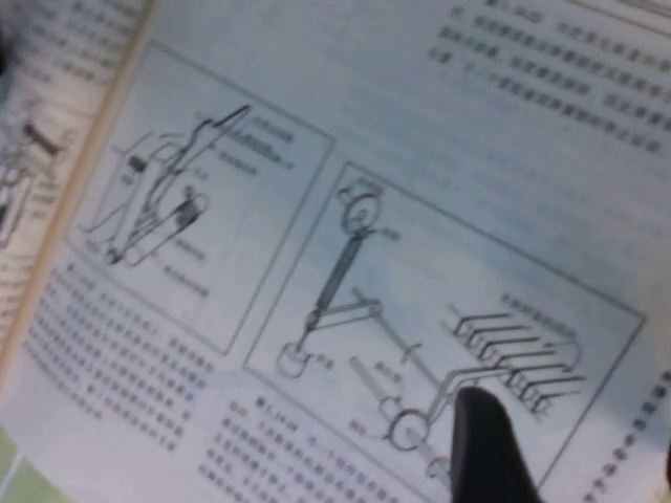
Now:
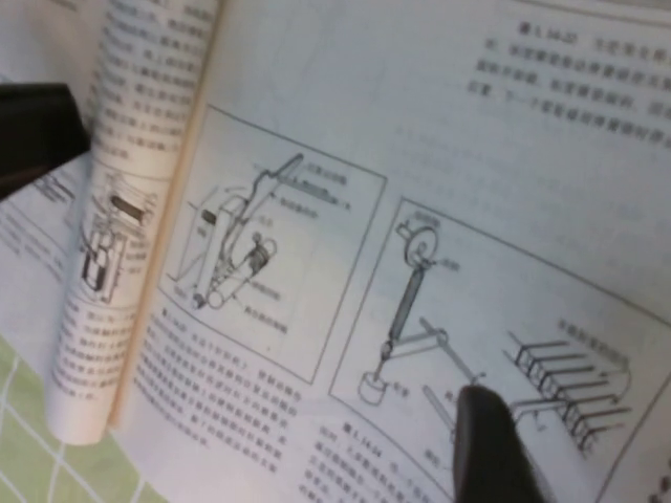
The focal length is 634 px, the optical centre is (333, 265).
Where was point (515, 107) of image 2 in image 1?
[474, 82]
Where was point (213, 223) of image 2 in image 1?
[141, 171]
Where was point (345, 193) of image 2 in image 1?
[290, 151]
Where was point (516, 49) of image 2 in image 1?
[480, 21]
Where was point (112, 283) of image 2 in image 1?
[11, 225]
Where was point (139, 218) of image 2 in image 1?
[53, 155]
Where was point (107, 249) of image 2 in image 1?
[11, 186]
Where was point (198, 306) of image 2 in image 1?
[112, 262]
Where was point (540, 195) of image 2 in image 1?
[489, 172]
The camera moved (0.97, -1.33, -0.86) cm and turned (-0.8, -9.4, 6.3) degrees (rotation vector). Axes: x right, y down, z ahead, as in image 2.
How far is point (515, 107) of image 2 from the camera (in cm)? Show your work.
Match in image 1: (474, 82)
Lens distortion: small
Corrected for the turn = (474, 82) rotated by (0.8, 9.4, -6.3) degrees = (566, 42)
Shift in y = 42 − 107 = -65 px
Pixels from centre = 42 − 265 = -223 px
Depth = (focal length × move down − pixels from centre × move ahead) ÷ shift = (634 × (-1.33) − (-223) × (-0.86)) ÷ (-65) = (-843.22 − 191.78) ÷ (-65) = -1035 ÷ (-65) = 15.9 cm
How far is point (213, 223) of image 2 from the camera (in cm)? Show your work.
Match in image 1: (141, 171)
Lens distortion: small
Corrected for the turn = (141, 171) rotated by (0.8, 9.4, -6.3) degrees = (240, 181)
Shift in y = 181 − 223 = -42 px
Pixels from centre = 181 − 265 = -84 px
Depth = (focal length × move down − pixels from centre × move ahead) ÷ shift = (634 × (-1.33) − (-84) × (-0.86)) ÷ (-42) = (-843.22 − 72.24) ÷ (-42) = -915.46 ÷ (-42) = 21.8 cm
